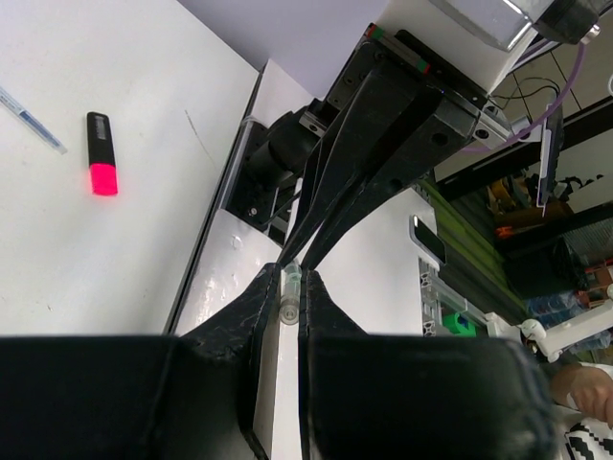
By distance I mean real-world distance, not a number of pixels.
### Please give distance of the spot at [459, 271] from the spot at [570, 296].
4.9 feet

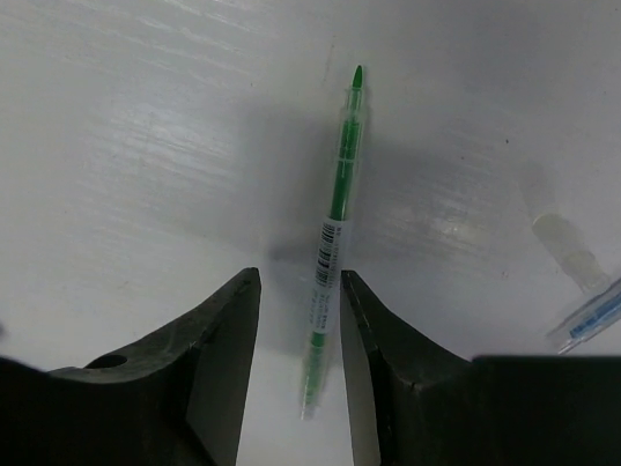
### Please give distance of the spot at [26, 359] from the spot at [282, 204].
0.4 feet

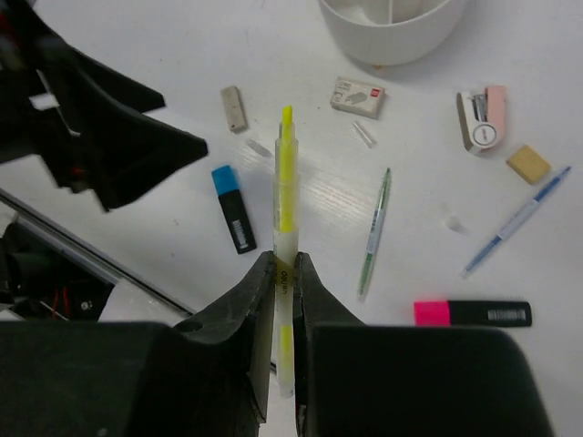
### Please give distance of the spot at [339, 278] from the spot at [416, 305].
0.3 feet

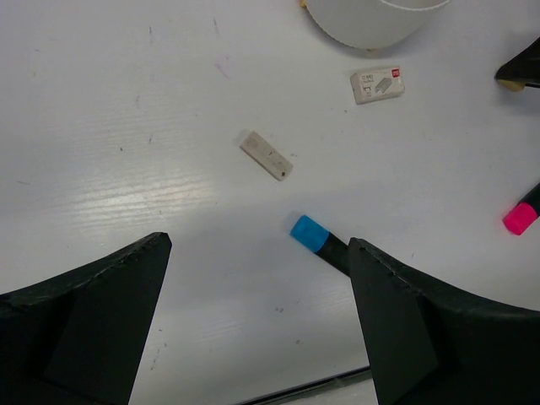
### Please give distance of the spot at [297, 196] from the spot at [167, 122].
0.5 feet

